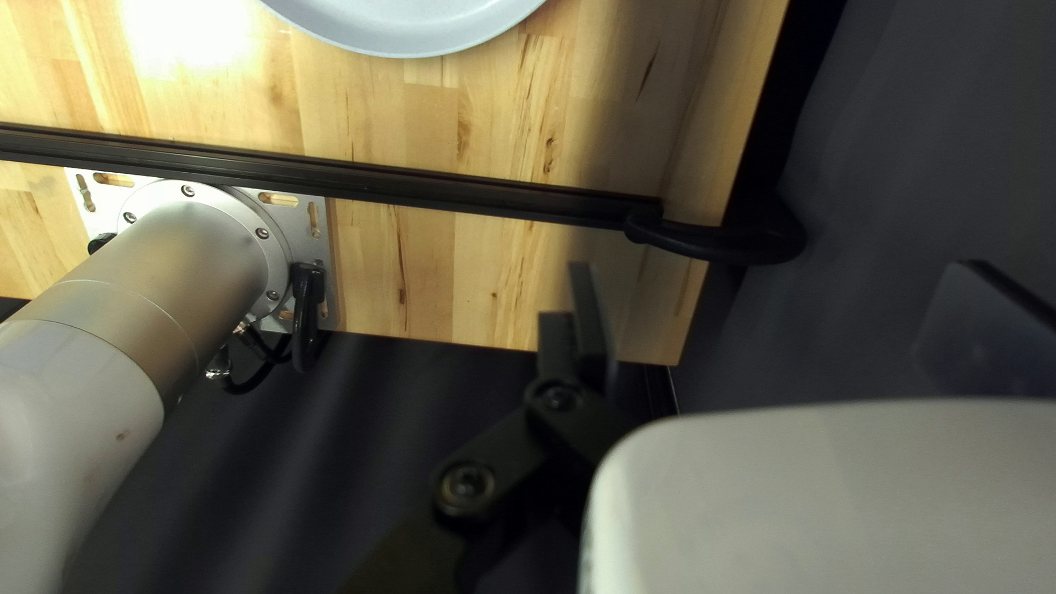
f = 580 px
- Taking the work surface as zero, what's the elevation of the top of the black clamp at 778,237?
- 50 mm.
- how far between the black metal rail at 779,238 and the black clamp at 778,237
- 2 mm.
